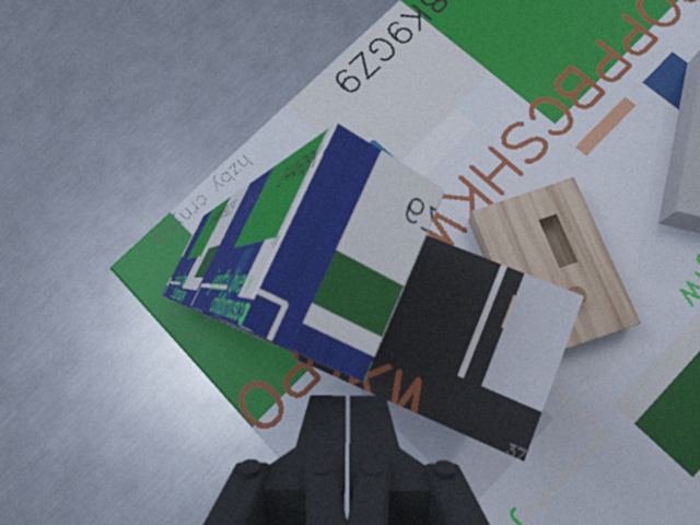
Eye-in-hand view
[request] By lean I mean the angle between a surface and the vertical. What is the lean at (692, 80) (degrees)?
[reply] 0°
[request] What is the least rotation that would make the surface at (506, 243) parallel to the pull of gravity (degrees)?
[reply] 90°
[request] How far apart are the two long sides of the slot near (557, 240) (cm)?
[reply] 1cm
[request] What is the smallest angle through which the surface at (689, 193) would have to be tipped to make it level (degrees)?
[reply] 0°
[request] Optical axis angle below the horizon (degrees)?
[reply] 75°
